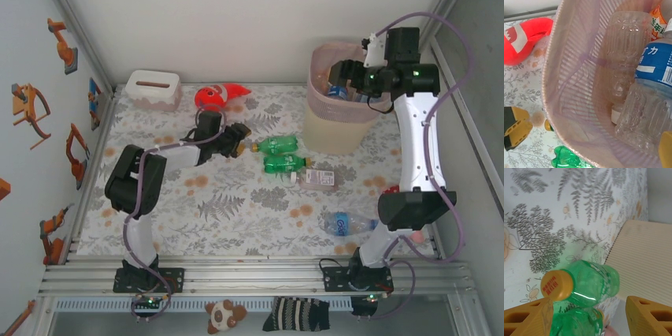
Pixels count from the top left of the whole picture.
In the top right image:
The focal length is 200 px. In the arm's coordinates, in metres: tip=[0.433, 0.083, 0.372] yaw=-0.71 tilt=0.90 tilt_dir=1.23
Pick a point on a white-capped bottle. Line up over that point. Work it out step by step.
White-capped bottle: at (661, 71)
Going straight down, the gripper lands at: (631, 143)
Error right in the picture ≈ 0.040 m
Error up in the picture ≈ 0.071 m
Picture right, in the arm's axes = (cos(yaw), sin(yaw)) = (cos(-0.71), sin(-0.71)) = (0.758, -0.652)
Picture up, in the arm's axes = (-sin(yaw), cos(yaw)) = (0.652, 0.758)
Move = error right × picture right + error up × picture up = 0.040 × (0.758, -0.652) + 0.071 × (0.652, 0.758) = (0.077, 0.028) m
New position = tip + move = (0.433, 0.083) + (0.077, 0.028) = (0.510, 0.111) m
Length of the move = √(0.077² + 0.028²) = 0.082 m
Lined up before moving (within 0.02 m)? 0.082 ≥ 0.02, so no
